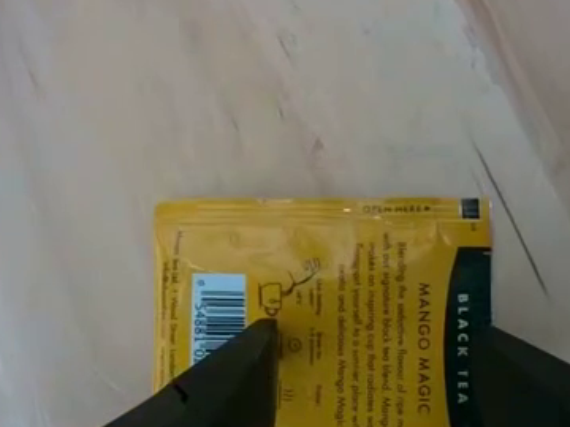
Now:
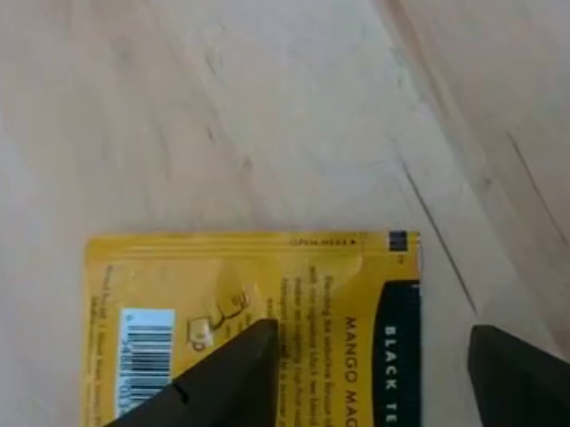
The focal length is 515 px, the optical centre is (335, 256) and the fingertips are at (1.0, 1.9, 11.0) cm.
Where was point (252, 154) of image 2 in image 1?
[323, 133]
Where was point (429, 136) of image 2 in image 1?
[502, 118]
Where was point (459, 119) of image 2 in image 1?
[533, 102]
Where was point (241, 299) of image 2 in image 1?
[312, 265]
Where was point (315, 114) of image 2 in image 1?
[388, 93]
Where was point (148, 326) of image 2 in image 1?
[220, 291]
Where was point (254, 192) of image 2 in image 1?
[323, 170]
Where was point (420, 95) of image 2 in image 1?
[493, 77]
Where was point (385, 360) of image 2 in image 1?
[457, 328]
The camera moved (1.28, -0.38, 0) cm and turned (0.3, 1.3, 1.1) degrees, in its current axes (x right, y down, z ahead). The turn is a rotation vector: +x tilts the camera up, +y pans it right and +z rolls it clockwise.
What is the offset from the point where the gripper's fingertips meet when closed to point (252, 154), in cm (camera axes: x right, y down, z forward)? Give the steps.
Same point in image 1: (323, 133)
Lens distortion: small
Without the rotation = (323, 133) rotated by (-0.3, -1.3, -1.1) degrees = (309, 136)
Parallax in x = 309 - 252 = 57 px
Pixels from centre = 309 - 335 = -26 px
Depth = (focal length × move right - pixels from centre × move ahead) / parallax = (515 × 1.28 - (-26) × 0) / 57 = (659.2 - 0) / 57 = 659.2 / 57 = 11.6 cm
Right of the camera = (x - centre x) × depth / focal length = (252 - 335) × 11.6 / 515 = -1.9 cm
Down from the camera = (y - centre y) × depth / focal length = (154 - 256) × 11.6 / 515 = -2.3 cm
Offset = (right, down, depth) - fingertips = (-1.9, -2.3, 11.6) - (1.0, 1.9, 11.0) = (-2.9, -4.2, 0.6) cm
Between the fingers? no
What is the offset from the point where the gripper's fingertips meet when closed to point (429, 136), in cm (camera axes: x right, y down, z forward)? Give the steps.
Same point in image 1: (502, 118)
Lens distortion: small
Without the rotation = (502, 118) rotated by (-0.3, -1.3, -1.1) degrees = (486, 119)
Parallax in x = 486 - 429 = 57 px
Pixels from centre = 486 - 335 = 151 px
Depth = (focal length × move right - pixels from centre × move ahead) / parallax = (515 × 1.28 - 151 × 0) / 57 = (659.2 - 0) / 57 = 659.2 / 57 = 11.6 cm
Right of the camera = (x - centre x) × depth / focal length = (429 - 335) × 11.6 / 515 = 2.1 cm
Down from the camera = (y - centre y) × depth / focal length = (136 - 256) × 11.6 / 515 = -2.7 cm
Offset = (right, down, depth) - fingertips = (2.1, -2.7, 11.6) - (1.0, 1.9, 11.0) = (1.1, -4.6, 0.6) cm
Between the fingers? no
